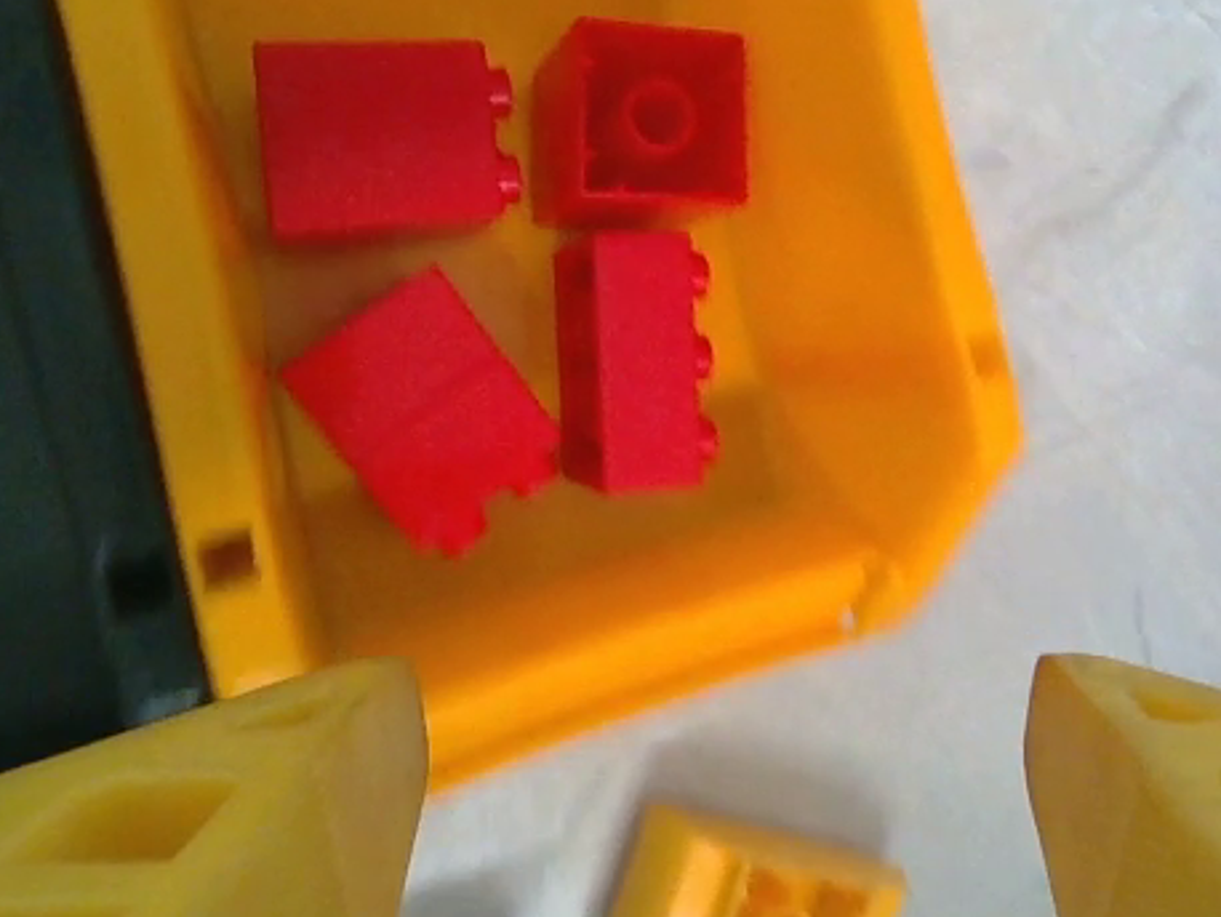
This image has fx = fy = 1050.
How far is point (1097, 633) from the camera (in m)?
0.268
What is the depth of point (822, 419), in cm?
21.3
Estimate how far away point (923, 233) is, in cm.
17.2
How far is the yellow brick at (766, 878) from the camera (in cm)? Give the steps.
Real size ≈ 6.1 cm
Edge pixels: (619, 878), (902, 878)
Size in pixels = 902 - 619 = 283 px
Depth = focal length × real size / size in pixels = 1050 × 6.1 / 283 = 22.6 cm
